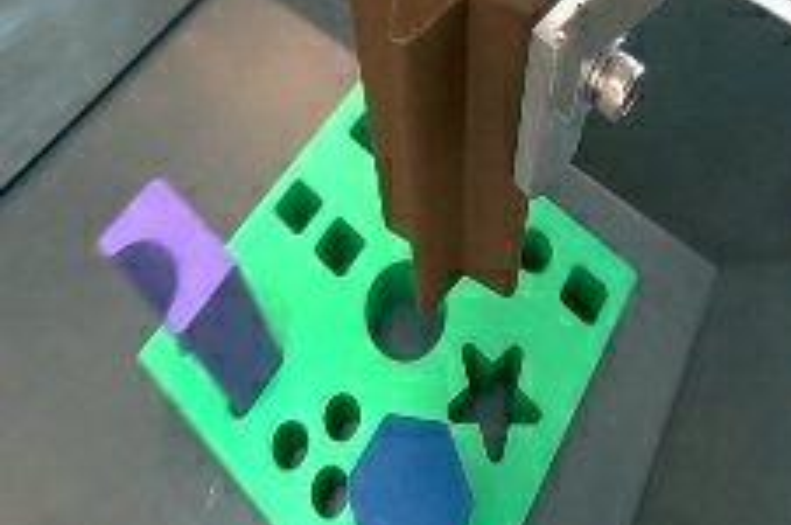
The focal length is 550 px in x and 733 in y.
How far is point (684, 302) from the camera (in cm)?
41.5
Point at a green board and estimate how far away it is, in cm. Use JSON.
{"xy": [320, 257], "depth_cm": 38.2}
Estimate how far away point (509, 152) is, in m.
0.138
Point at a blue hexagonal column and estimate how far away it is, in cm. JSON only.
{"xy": [407, 491], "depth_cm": 21.3}
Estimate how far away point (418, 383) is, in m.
0.335
